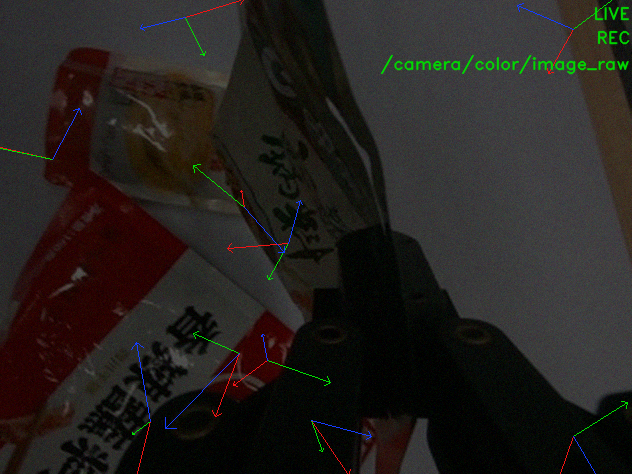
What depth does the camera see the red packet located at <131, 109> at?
24.4 cm

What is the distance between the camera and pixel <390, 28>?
33.5 cm

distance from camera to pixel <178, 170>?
25.2 cm

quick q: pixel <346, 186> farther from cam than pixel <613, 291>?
no

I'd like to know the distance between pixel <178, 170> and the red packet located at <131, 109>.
4.1 cm

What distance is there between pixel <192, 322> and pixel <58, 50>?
18.1 cm

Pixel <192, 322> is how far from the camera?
24.3 cm

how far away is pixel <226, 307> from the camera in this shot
25.4 cm

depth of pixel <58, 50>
26.1 cm

